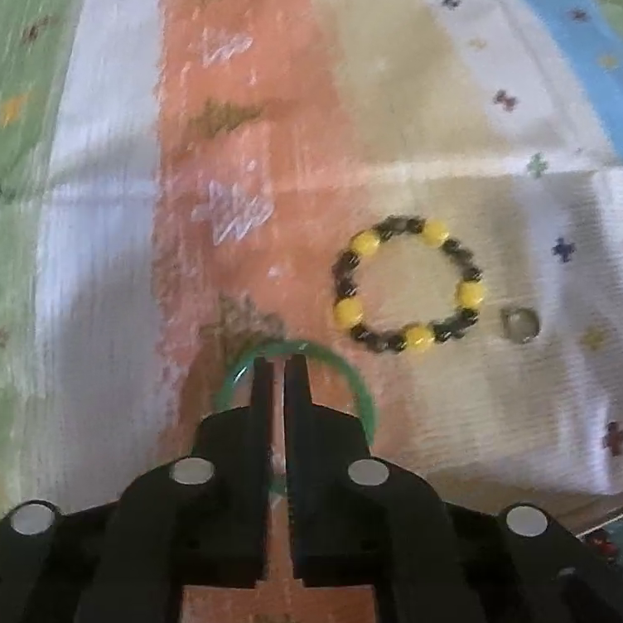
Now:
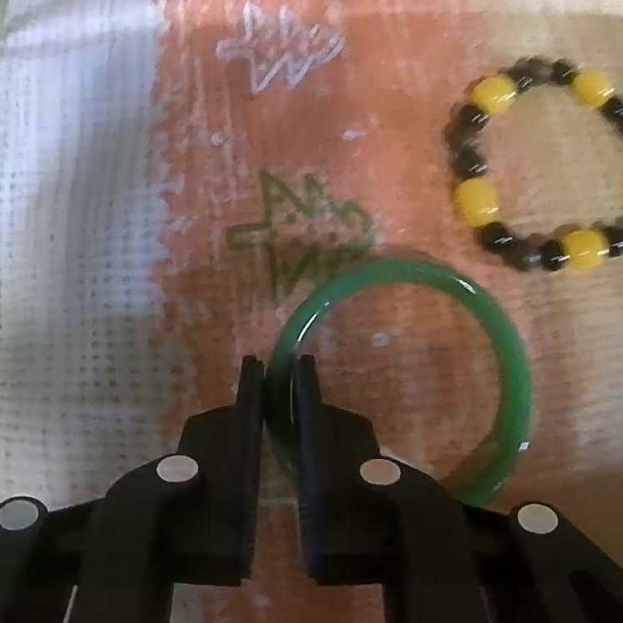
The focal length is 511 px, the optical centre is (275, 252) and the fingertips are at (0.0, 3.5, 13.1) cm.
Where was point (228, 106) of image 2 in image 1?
[200, 250]
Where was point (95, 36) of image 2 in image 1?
[114, 197]
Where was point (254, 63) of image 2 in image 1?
[216, 223]
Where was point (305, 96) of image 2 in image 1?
[246, 247]
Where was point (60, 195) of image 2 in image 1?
[94, 300]
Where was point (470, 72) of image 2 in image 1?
[352, 228]
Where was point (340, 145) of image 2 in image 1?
[267, 278]
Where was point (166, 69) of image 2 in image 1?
[160, 224]
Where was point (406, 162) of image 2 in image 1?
[307, 288]
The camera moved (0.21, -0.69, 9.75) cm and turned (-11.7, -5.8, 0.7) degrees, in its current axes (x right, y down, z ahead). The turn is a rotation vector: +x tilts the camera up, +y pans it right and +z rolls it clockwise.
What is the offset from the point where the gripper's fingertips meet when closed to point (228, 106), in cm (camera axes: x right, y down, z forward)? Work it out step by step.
Match in image 1: (200, 250)
Lens distortion: too large to triangulate
Depth: about 14.4 cm
Right of the camera = (x - centre x) * depth / focal length = (228 - 275) * 14.4 / 511 = -1.3 cm
Down from the camera = (y - centre y) * depth / focal length = (106 - 252) * 14.4 / 511 = -4.1 cm
Offset = (right, down, depth) - fingertips = (-1.3, -4.1, 14.4) - (0.0, 3.5, 13.1) = (-1.3, -7.6, 1.3) cm
Between the fingers? no
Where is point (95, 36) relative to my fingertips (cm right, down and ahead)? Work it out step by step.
Match in image 1: (114, 197)
Lens distortion: too large to triangulate
Depth: about 15.3 cm
Right of the camera: about -6.0 cm
Down from the camera: about -7.3 cm
Offset = (right, down, depth) - fingertips = (-6.0, -7.3, 15.3) - (0.0, 3.5, 13.1) = (-6.0, -10.8, 2.2) cm
Between the fingers? no
